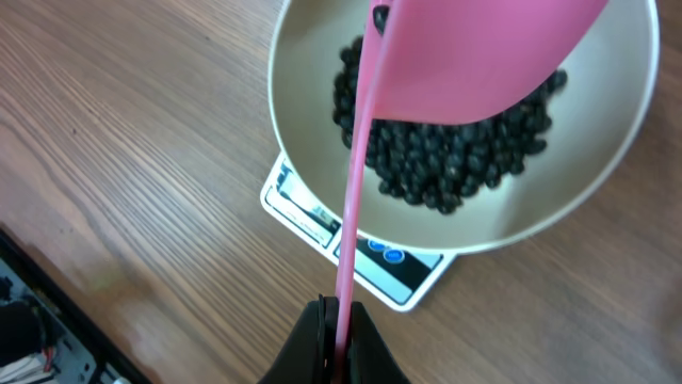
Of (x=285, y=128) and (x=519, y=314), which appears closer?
(x=285, y=128)

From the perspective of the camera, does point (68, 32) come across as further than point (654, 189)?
Yes

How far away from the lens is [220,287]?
335 mm

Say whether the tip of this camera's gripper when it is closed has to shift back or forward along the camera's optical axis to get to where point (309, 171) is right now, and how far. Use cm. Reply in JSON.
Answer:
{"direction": "forward", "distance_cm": 9.7}

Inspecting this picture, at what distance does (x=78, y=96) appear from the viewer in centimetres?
37.0

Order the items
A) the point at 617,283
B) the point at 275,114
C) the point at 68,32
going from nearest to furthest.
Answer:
the point at 275,114 → the point at 617,283 → the point at 68,32

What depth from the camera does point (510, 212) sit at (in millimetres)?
174

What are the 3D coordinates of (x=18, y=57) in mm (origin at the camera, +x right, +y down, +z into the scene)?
(-366, -154, 394)

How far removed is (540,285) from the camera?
24.5cm

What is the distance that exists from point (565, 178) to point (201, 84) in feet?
0.97

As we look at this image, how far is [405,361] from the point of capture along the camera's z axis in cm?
28.2

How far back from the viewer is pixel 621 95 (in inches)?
5.62

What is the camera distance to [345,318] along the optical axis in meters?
0.08

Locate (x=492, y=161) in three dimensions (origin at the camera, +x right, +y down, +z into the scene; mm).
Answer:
(89, -17, 197)

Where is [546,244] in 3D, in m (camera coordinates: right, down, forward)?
(0.146, 0.038, 0.241)

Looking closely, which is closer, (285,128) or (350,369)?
(350,369)

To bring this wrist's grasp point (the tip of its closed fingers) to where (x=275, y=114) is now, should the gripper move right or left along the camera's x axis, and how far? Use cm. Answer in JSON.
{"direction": "left", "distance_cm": 3.3}

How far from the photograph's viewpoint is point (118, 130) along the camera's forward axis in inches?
14.04

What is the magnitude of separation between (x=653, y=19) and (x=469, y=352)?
0.23m

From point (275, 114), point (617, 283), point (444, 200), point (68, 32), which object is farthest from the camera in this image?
point (68, 32)

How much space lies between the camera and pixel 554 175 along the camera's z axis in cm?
16.8

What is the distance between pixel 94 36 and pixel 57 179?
6.63 inches

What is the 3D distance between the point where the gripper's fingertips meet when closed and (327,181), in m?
0.11

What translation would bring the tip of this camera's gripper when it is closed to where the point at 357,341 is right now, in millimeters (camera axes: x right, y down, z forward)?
(4, -5, -27)

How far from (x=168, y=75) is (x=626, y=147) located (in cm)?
35.0

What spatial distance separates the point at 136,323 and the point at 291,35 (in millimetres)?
358

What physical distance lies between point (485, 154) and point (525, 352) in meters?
0.16
